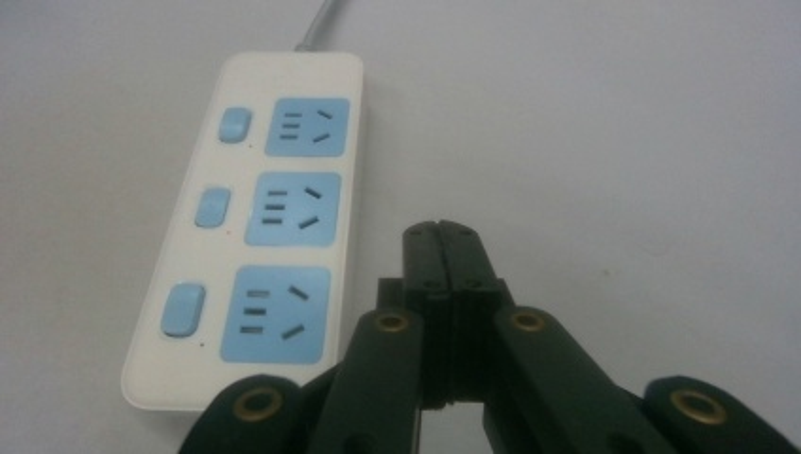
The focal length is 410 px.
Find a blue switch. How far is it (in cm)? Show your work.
Location: (187, 294)
Edge pixels: (176, 335), (189, 284)
Size in pixels = √((189 - 176)² + (335 - 284)²) = 53 px
Physical size ≈ 1.8 cm
Distance from the camera = focal length · physical size / size in pixels = 410 · 1.8 / 53 = 13.9 cm
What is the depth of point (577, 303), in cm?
17.4
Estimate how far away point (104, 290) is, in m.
0.17
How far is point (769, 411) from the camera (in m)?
0.15
